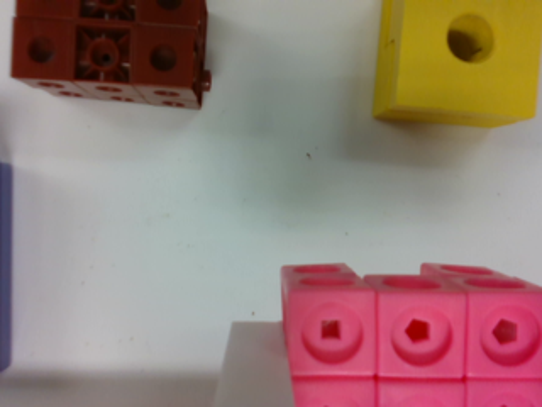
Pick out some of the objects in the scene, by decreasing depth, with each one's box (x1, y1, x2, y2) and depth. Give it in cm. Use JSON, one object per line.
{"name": "blue block", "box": [0, 163, 12, 371], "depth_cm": 19.7}
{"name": "yellow block", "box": [374, 0, 542, 127], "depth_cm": 18.0}
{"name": "dark red cube block", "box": [12, 17, 91, 98], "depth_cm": 16.8}
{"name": "dark red cube block", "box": [75, 20, 141, 102], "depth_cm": 16.8}
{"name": "dark red cube block", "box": [132, 25, 210, 105], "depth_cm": 16.7}

